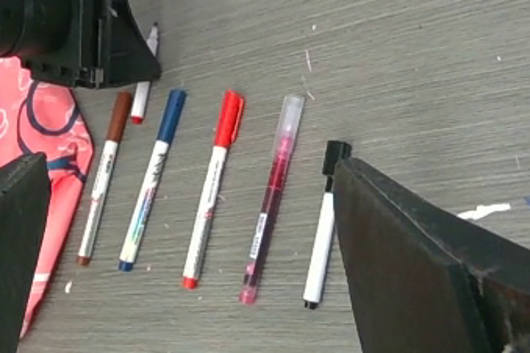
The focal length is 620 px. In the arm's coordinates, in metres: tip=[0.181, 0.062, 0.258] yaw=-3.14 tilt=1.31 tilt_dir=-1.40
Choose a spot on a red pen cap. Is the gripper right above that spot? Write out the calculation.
Red pen cap: at (232, 106)
Going straight down, the gripper lands at: (434, 268)
Offset right in the image ≈ -0.122 m
Offset up in the image ≈ 0.119 m
Image right, in the arm's axes = (cos(yaw), sin(yaw)) = (cos(-3.14), sin(-3.14)) = (-1.000, -0.002)
Image up, in the arm's axes = (-sin(yaw), cos(yaw)) = (0.002, -1.000)
Move = offset right · image right + offset up · image up = -0.122 · (-1.000, -0.002) + 0.119 · (0.002, -1.000) = (0.122, -0.119) m
Target = tip + move = (0.181, 0.062) + (0.122, -0.119) = (0.303, -0.057) m
Distance to move = √(0.122² + (-0.119)²) = 0.170 m
Lined up (within 0.02 m)? 0.170 ≥ 0.02, so no
